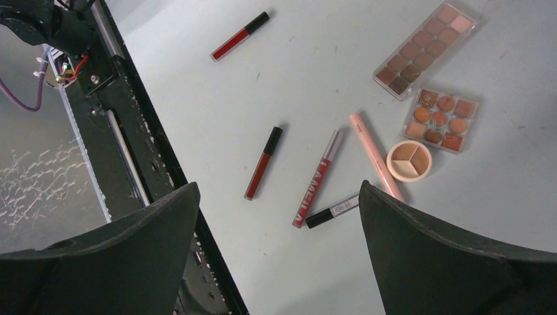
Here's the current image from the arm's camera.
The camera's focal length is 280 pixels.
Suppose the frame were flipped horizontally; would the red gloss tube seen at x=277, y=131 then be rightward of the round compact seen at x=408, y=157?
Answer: yes
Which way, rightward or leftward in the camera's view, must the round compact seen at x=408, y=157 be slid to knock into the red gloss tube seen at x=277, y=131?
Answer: leftward
